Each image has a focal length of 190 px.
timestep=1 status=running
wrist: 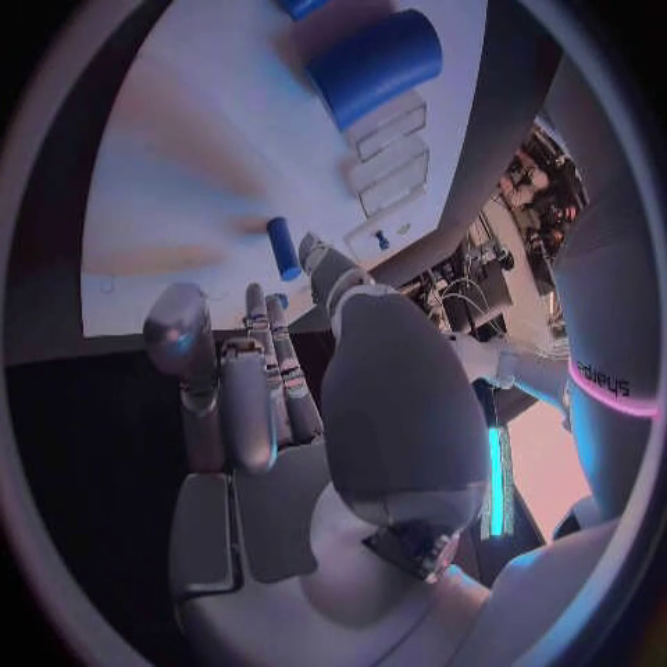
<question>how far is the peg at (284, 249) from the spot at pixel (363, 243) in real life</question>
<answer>15.0 cm.</answer>
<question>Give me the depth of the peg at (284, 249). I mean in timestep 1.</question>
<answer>12.6 cm.</answer>
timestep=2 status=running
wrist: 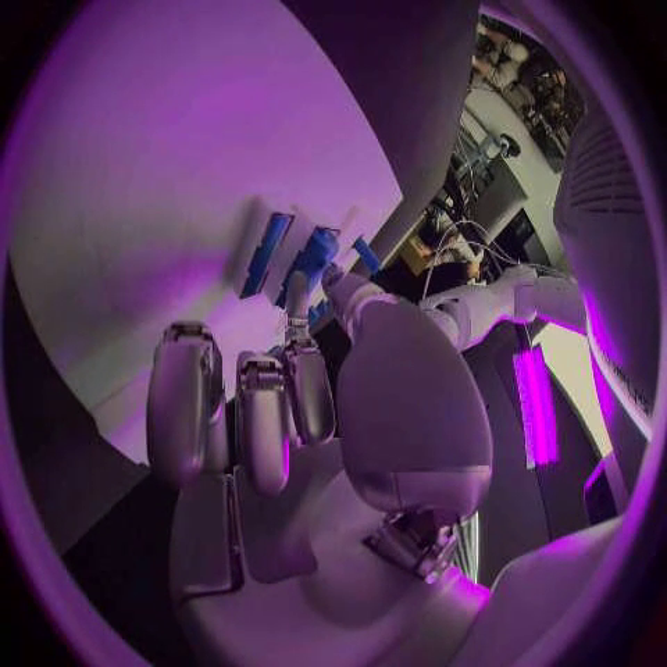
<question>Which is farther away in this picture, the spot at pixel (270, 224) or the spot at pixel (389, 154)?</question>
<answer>The spot at pixel (389, 154).</answer>
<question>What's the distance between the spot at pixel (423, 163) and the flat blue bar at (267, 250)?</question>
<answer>28.2 cm.</answer>
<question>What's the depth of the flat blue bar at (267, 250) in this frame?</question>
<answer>10.2 cm.</answer>
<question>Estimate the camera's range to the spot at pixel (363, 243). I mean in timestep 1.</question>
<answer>24.4 cm.</answer>
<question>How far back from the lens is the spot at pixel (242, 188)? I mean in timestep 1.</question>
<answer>10.2 cm.</answer>
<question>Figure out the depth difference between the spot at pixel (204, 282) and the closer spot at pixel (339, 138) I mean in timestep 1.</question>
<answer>5.8 cm.</answer>
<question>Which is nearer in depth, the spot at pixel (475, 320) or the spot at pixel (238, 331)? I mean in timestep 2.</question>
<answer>The spot at pixel (238, 331).</answer>
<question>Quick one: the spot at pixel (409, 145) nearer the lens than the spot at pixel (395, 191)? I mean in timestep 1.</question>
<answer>Yes.</answer>
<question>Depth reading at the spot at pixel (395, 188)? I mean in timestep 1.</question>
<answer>14.5 cm.</answer>
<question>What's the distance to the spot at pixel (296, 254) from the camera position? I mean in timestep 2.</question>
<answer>12.4 cm.</answer>
